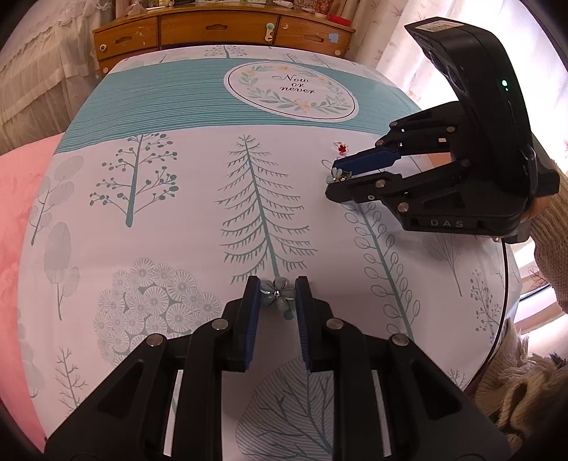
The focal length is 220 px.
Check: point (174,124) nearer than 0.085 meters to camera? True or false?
false

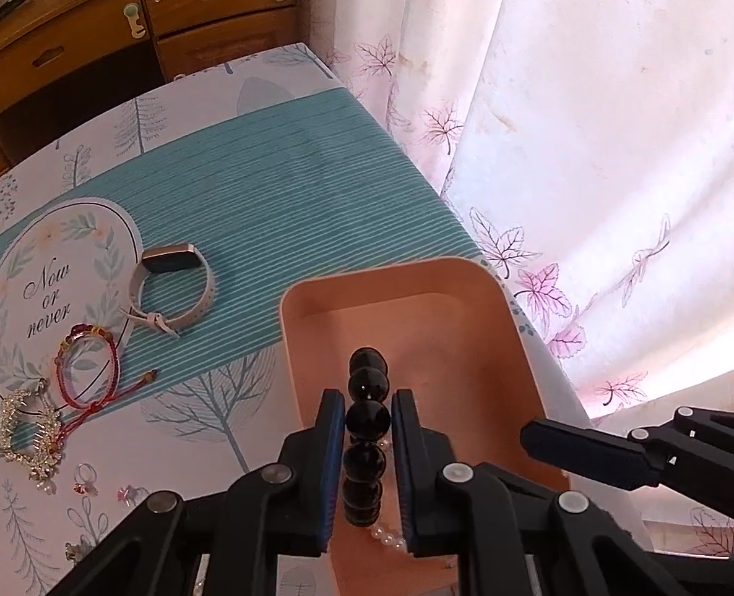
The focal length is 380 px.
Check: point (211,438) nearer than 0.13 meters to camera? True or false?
false

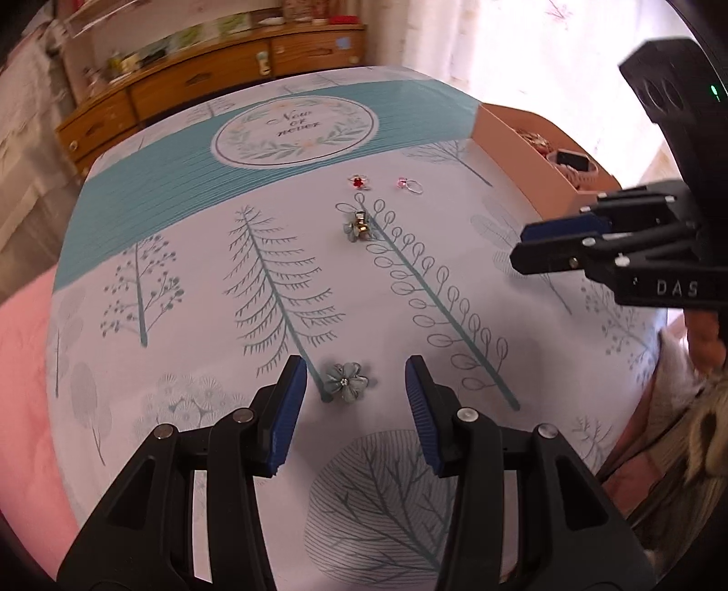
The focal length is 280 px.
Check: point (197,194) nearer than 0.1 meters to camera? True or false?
false

